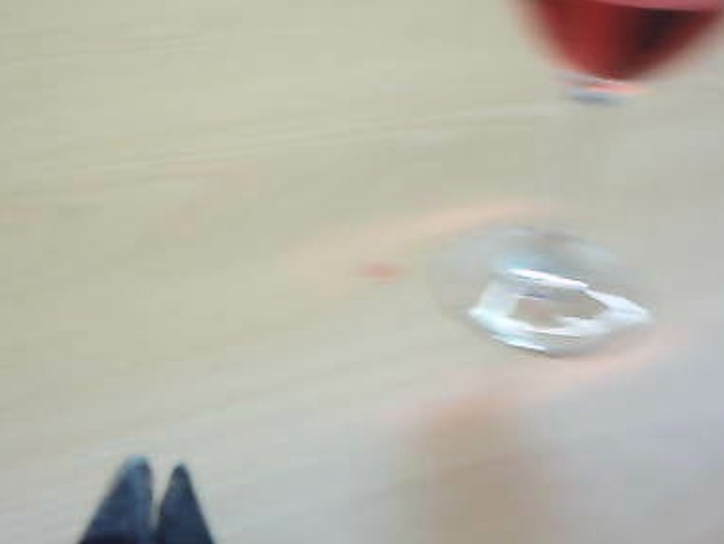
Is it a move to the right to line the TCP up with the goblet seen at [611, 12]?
Yes
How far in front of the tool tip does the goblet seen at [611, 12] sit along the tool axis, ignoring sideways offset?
Estimated 0.175 m.
